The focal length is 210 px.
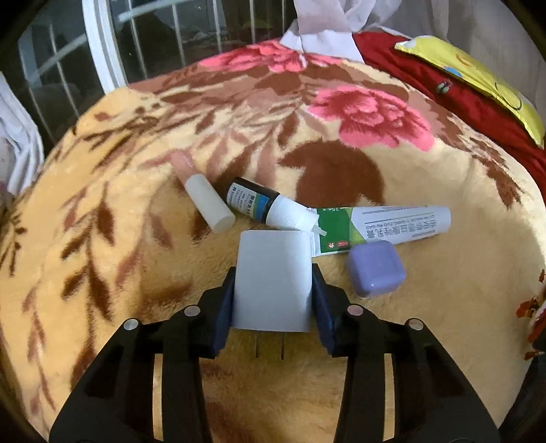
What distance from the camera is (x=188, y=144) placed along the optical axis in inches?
7.40

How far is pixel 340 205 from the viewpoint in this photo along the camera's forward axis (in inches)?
6.08

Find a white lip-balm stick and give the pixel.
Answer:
[208,201]

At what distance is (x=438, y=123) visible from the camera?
245 mm

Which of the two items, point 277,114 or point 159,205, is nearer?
point 159,205

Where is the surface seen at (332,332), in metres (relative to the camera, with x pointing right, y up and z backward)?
(0.022, -0.042, -0.069)

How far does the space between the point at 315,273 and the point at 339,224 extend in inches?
1.80

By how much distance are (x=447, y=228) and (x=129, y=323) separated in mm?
201

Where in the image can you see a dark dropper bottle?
[262,206]

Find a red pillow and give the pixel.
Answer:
(443, 88)

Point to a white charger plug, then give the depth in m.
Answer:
(273,251), 0.108 m

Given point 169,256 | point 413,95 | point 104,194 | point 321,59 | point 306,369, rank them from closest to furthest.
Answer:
point 306,369
point 169,256
point 104,194
point 413,95
point 321,59

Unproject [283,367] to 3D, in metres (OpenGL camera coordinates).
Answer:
(0.004, -0.074, -0.088)

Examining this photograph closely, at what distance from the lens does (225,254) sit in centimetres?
13.1

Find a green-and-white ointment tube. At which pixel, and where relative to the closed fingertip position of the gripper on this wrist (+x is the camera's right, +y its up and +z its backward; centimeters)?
(378, 225), offset (7.0, 3.2, 0.2)

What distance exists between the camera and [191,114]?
236 millimetres

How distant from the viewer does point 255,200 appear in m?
0.132

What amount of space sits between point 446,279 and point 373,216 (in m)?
0.073

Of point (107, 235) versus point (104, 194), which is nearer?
point (107, 235)

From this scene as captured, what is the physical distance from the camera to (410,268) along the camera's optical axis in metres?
0.116

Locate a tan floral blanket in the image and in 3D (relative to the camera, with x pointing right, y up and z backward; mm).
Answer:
(426,307), at (94, -53, -96)

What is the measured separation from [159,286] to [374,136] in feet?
0.805

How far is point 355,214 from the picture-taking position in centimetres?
13.9
